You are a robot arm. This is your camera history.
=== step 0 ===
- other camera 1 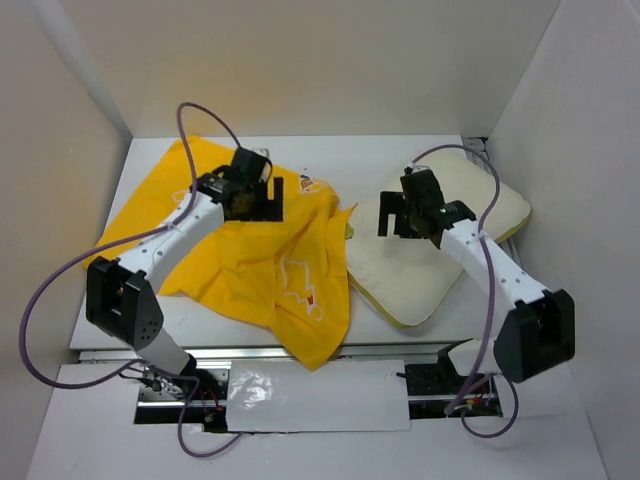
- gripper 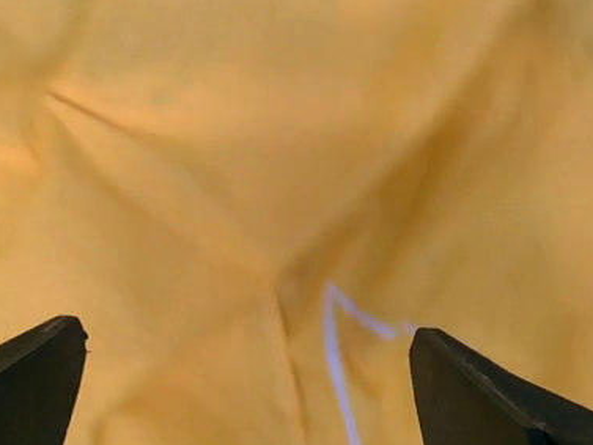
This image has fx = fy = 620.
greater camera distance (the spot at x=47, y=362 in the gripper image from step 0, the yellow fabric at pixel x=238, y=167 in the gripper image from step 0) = the yellow fabric at pixel x=238, y=167 in the gripper image from step 0
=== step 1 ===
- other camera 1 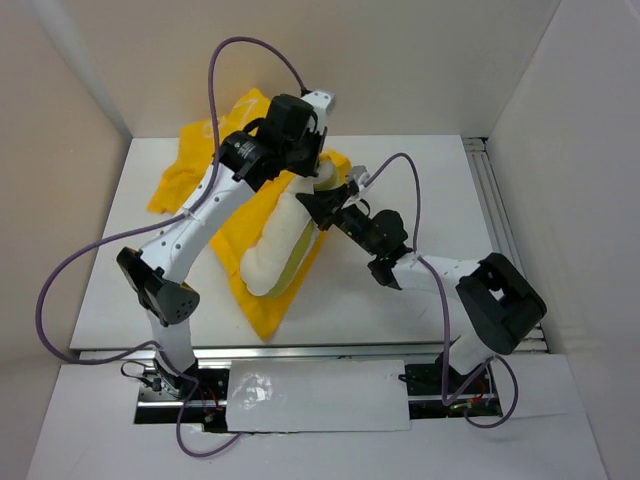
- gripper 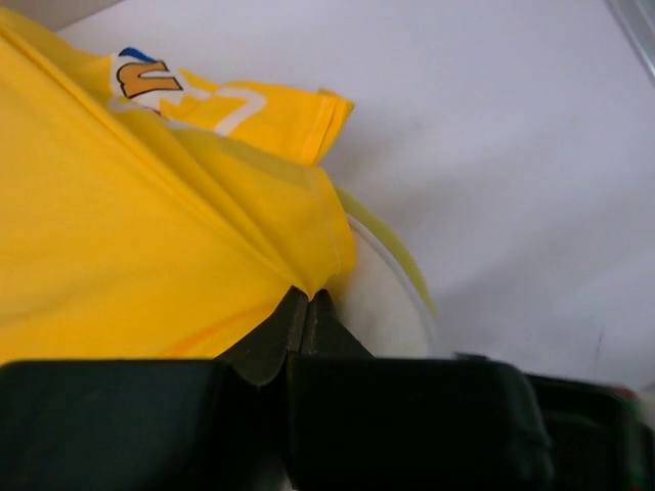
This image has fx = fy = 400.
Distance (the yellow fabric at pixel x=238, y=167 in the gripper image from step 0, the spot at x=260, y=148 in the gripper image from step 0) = 0.5 inches
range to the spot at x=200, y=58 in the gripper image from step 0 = 10.8 inches
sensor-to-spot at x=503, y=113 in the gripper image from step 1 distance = 18.6 inches
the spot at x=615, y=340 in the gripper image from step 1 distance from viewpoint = 18.4 inches
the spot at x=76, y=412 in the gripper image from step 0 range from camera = 11.7 inches
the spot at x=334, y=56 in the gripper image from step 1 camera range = 18.3 inches
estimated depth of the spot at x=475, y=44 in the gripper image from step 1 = 18.7 inches
